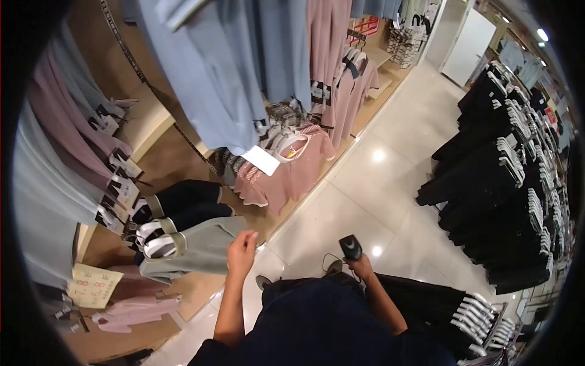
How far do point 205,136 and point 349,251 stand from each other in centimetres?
59.2

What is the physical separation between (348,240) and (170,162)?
792 millimetres

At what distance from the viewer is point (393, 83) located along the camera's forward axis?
223.5 centimetres

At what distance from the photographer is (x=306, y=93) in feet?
1.496

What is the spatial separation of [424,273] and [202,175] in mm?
2027

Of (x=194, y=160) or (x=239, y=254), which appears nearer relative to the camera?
(x=239, y=254)

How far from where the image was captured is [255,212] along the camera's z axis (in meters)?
1.500

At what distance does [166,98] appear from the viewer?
497mm

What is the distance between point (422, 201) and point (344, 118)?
1.273 meters

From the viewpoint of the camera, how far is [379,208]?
1633 millimetres

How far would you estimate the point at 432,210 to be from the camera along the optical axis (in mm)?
1577

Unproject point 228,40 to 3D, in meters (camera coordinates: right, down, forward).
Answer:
(-0.103, -0.205, 0.206)

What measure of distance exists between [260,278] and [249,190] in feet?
3.096

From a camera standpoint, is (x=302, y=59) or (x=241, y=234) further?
(x=241, y=234)

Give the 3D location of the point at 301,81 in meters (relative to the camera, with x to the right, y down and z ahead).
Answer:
(0.009, -0.237, 0.410)

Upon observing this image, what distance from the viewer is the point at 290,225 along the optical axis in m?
1.537

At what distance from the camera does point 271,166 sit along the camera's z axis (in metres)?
0.461

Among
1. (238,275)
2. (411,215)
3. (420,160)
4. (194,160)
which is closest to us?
(238,275)

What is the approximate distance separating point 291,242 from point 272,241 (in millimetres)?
162

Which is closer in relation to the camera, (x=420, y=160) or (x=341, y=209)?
(x=341, y=209)

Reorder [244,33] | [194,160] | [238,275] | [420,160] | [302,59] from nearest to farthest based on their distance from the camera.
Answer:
[244,33] < [302,59] < [238,275] < [194,160] < [420,160]

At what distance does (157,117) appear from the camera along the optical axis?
11.51 inches

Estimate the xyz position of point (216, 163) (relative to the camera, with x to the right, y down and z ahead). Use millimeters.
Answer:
(-423, -79, 908)
